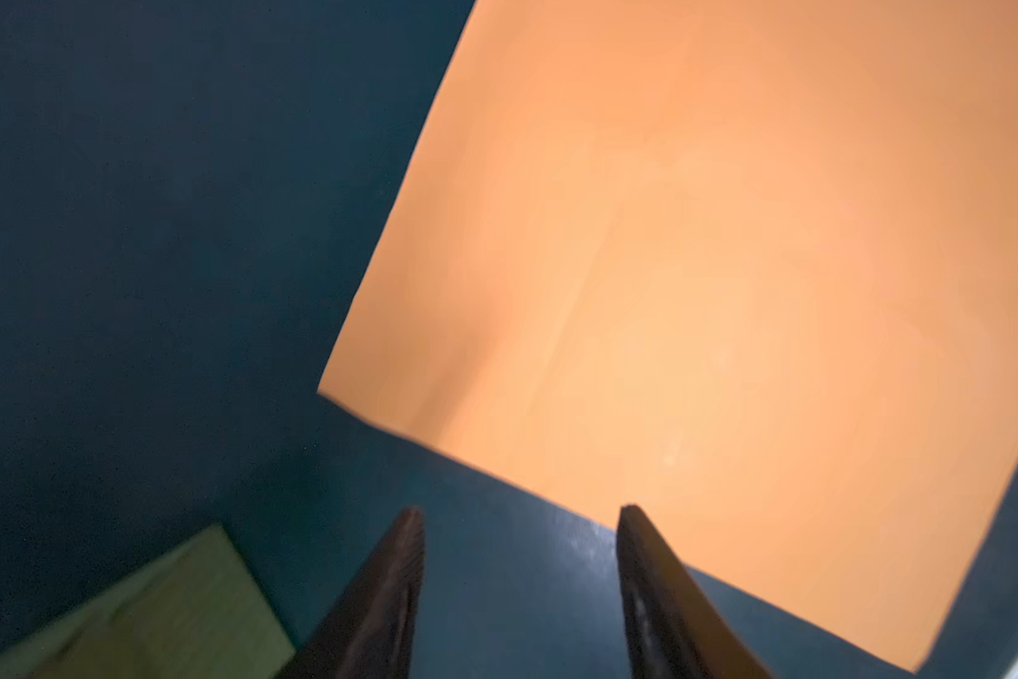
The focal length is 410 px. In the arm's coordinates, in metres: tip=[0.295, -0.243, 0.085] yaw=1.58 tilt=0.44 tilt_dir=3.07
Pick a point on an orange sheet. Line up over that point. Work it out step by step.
Orange sheet: pixel (740, 263)
Where the gripper would land: (515, 432)
Error right in the picture ≈ 0.092 m
Error up in the picture ≈ 0.063 m
Picture right, in the arm's axes = (cos(yaw), sin(yaw)) = (cos(1.58), sin(1.58)) = (-0.009, 1.000)
Picture up, in the arm's axes = (-sin(yaw), cos(yaw)) = (-1.000, -0.009)
Move = error right × picture right + error up × picture up = 0.092 × (-0.009, 1.000) + 0.063 × (-1.000, -0.009) = (-0.064, 0.091) m
Goal = tip + move = (0.295, -0.243) + (-0.064, 0.091) = (0.231, -0.152) m
Distance to move = √((-0.064)² + 0.091²) = 0.111 m
Lined up before moving (within 0.02 m)? 0.111 ≥ 0.02, so no
